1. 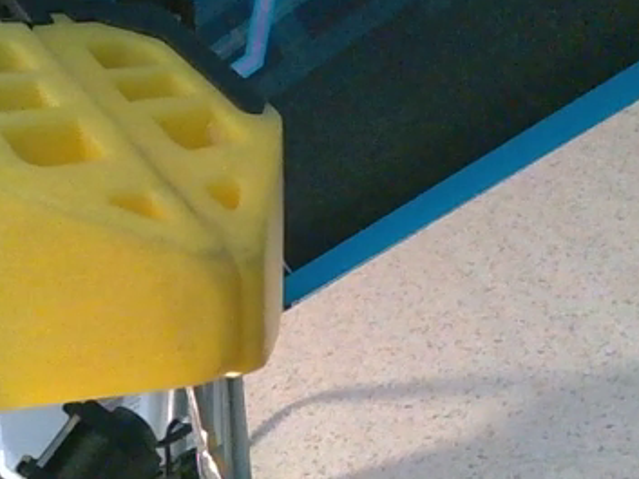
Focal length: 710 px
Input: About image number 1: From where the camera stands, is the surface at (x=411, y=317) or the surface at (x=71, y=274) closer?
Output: The surface at (x=71, y=274) is closer.
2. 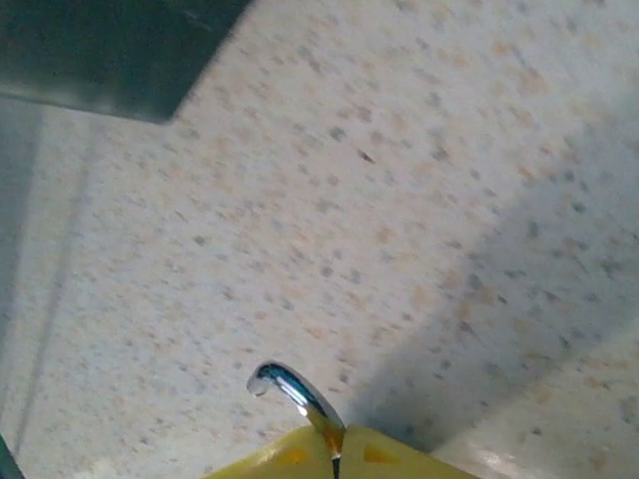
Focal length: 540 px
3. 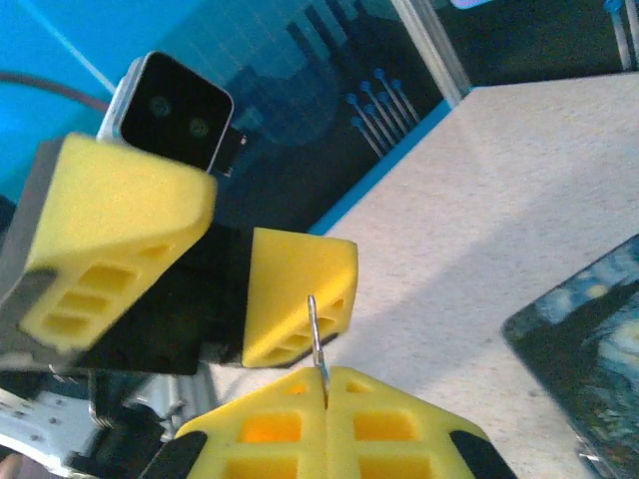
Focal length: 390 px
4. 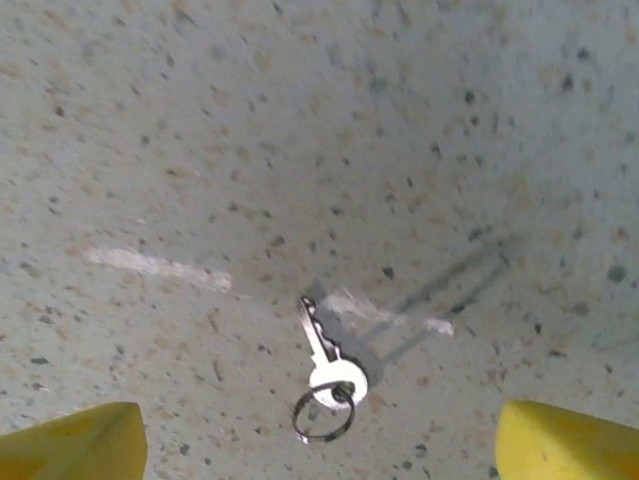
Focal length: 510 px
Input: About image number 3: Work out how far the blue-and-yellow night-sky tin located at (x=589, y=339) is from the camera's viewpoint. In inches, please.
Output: It's about 9.6 inches away.
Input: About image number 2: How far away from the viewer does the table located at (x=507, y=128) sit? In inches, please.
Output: It's 4.0 inches away.
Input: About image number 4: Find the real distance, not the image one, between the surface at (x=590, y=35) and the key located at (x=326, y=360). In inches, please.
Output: Somewhere around 3.4 inches.
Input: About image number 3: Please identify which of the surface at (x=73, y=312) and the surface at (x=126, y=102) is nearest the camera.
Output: I'd say the surface at (x=73, y=312).
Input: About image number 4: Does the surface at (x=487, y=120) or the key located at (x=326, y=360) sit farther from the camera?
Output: Looks like the key located at (x=326, y=360).
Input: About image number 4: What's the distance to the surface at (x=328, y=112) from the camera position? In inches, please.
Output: It's 4.1 inches away.
